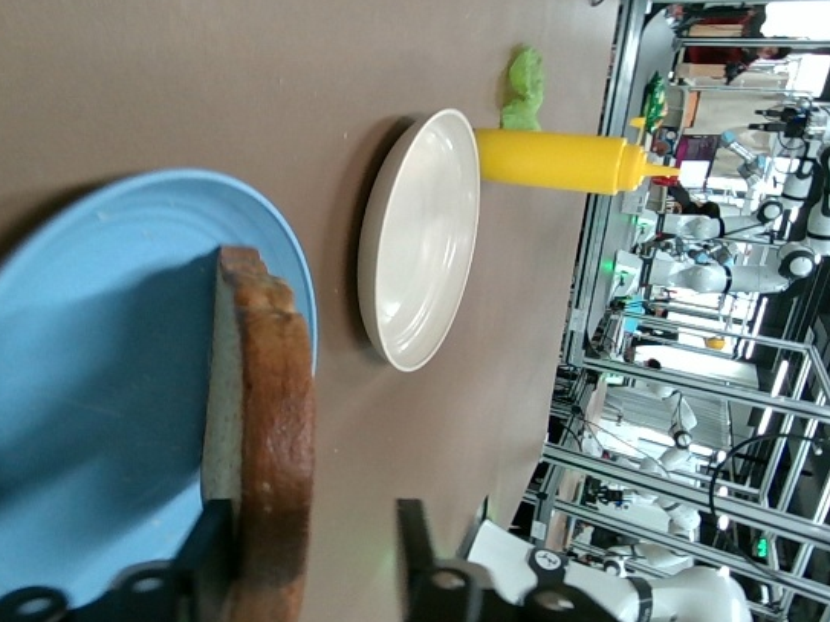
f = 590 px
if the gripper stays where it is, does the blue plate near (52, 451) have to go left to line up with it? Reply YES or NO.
NO
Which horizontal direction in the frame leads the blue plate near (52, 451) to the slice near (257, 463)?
Right
